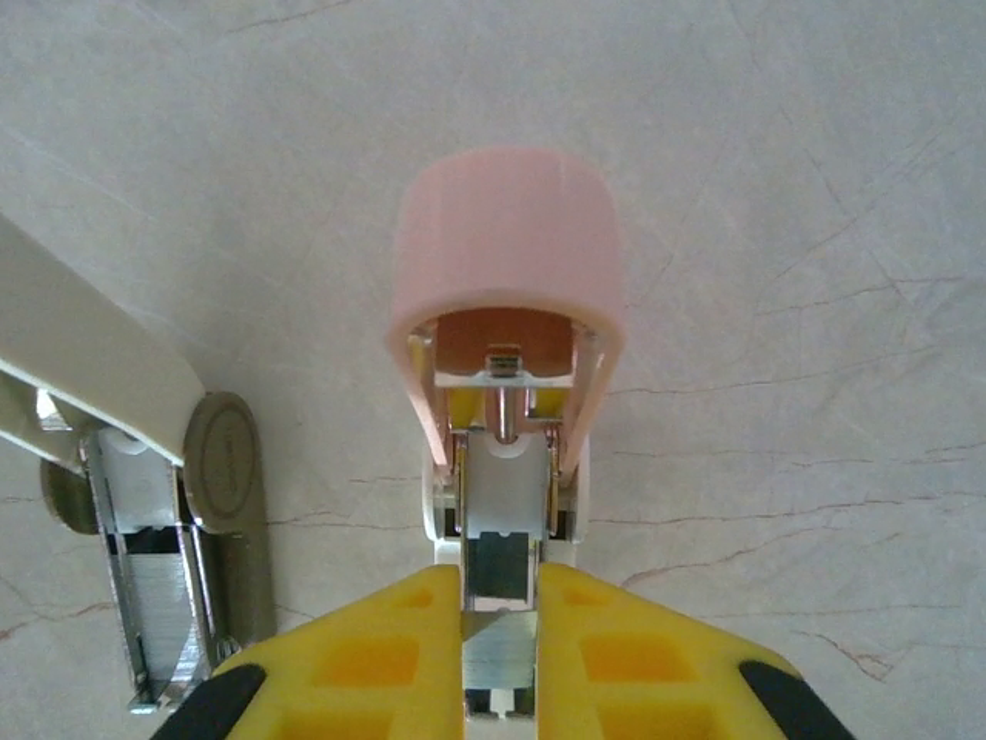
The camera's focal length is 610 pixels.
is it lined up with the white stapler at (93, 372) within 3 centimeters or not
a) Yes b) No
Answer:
b)
